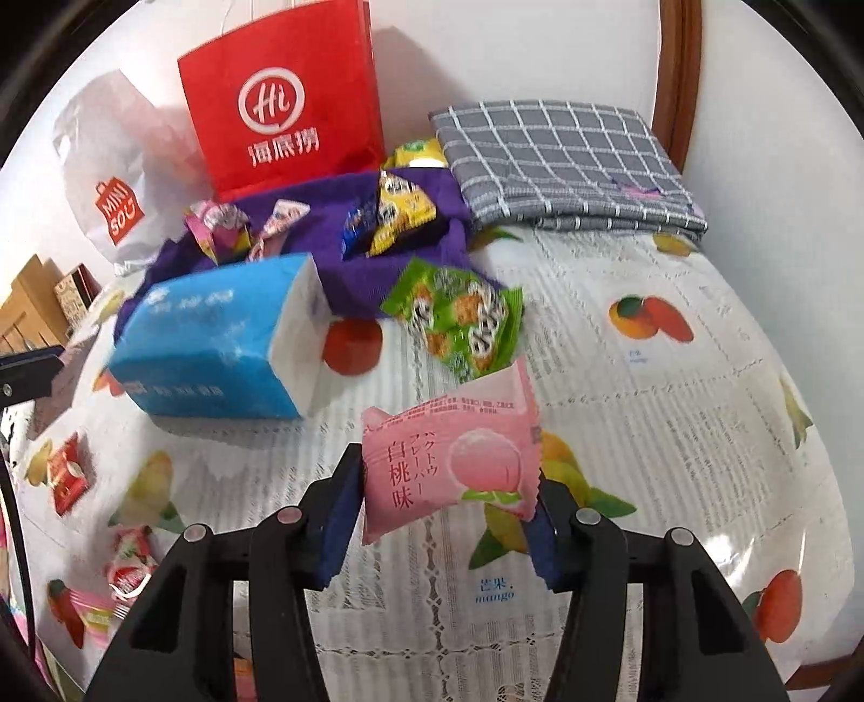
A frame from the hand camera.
### So how long's the green snack packet @ <459, 319>? Use cm. Tell me briefly.
Around 8.4 centimetres long.

### Give me the width of the green snack packet @ <459, 319>, please. Use cm. Tell me briefly.
Best guess: 5.2 centimetres.

### How far is the pink peach snack packet @ <449, 465> from me, looking through this camera? Use cm. Tell me briefly.
About 8.9 centimetres from the camera.

### Give me the range from the camera to the folded grey checked cloth. Use cm. Tell me briefly.
32.5 centimetres, roughly.

